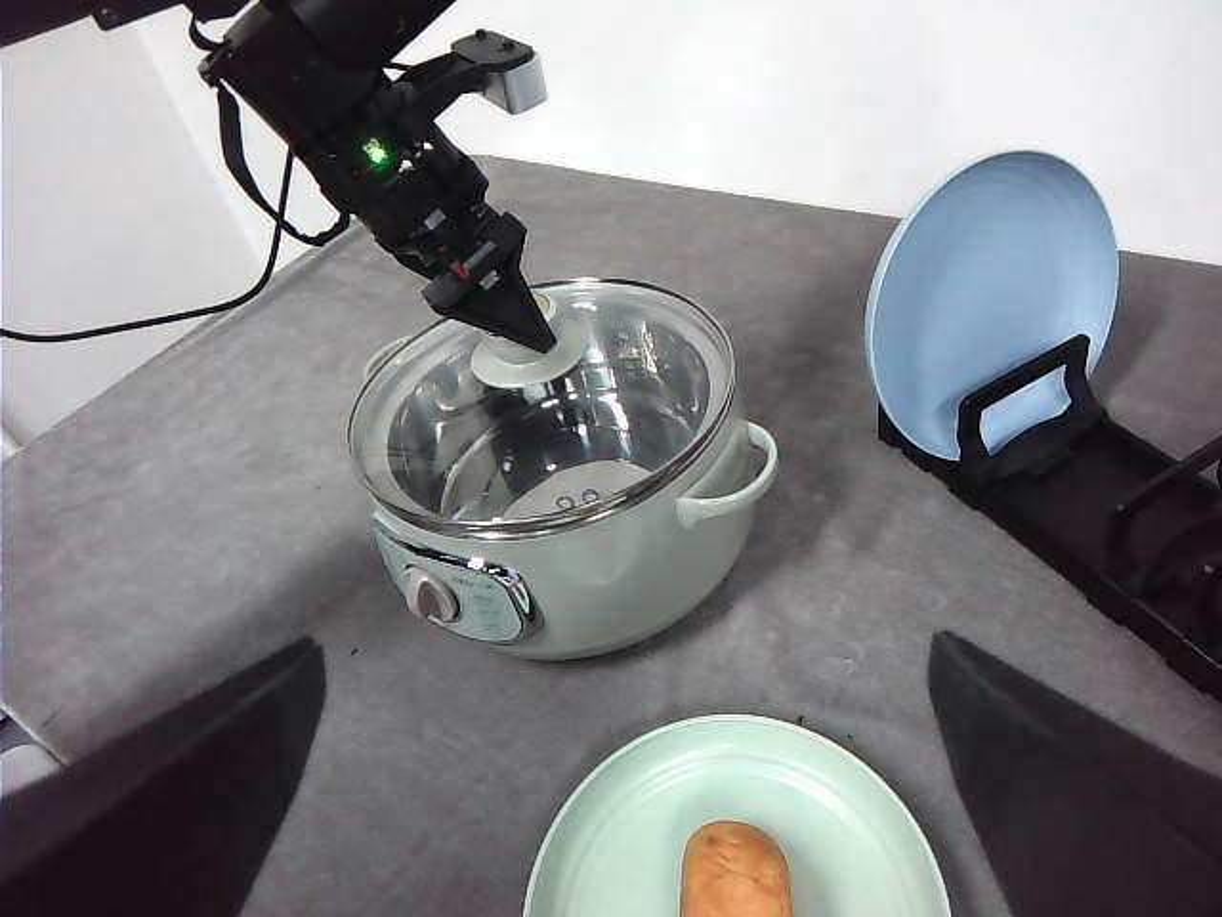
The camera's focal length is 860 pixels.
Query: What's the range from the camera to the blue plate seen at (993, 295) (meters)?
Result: 0.583
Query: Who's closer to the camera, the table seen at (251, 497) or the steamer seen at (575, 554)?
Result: steamer
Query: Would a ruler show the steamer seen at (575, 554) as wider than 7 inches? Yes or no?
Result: Yes.
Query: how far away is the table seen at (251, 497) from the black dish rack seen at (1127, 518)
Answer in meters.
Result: 0.637
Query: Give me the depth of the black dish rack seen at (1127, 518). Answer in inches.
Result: 19.0
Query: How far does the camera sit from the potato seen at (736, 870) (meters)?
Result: 0.396
